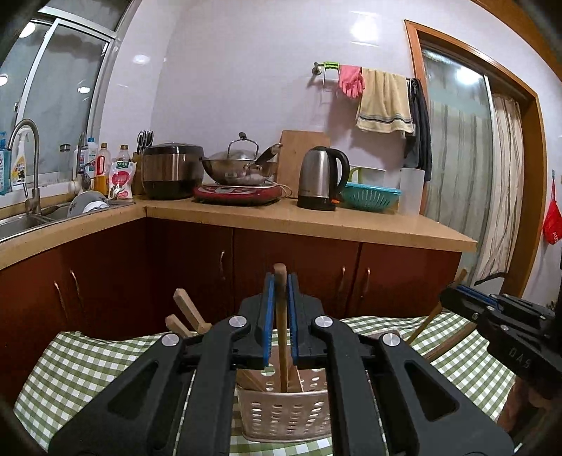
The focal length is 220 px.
the wok @ x=242, y=168 camera distance: 76.1cm
the teal colander @ x=371, y=196 → the pale perforated utensil basket @ x=286, y=412 length: 79.8cm
straight-line distance the kettle @ x=321, y=179 to the wok @ x=242, y=168: 28.7cm
depth of the pale perforated utensil basket @ x=286, y=412: 14.7cm
